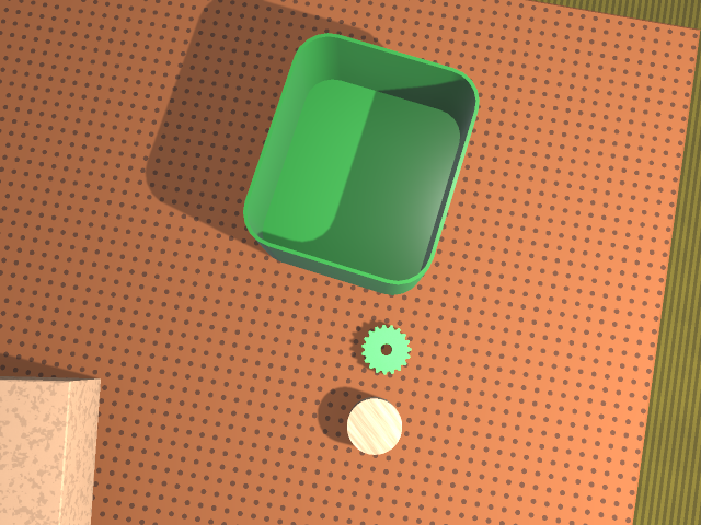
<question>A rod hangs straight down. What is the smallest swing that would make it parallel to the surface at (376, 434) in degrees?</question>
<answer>90°</answer>
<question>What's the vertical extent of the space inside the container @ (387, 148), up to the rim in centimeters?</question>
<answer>7 centimeters</answer>
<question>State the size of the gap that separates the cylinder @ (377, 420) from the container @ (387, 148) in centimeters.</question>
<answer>7 centimeters</answer>
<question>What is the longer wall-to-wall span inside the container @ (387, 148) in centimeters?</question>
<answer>13 centimeters</answer>
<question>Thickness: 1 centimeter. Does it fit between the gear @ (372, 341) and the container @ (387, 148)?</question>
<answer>yes</answer>
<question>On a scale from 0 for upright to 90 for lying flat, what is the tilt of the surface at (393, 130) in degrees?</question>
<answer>90°</answer>
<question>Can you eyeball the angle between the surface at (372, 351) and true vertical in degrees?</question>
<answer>90°</answer>
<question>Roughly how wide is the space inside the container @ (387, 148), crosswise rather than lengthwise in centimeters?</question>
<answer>11 centimeters</answer>
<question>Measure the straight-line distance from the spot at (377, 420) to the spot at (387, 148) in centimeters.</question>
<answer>18 centimeters</answer>
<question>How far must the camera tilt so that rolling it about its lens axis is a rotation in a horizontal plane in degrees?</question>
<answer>8°</answer>
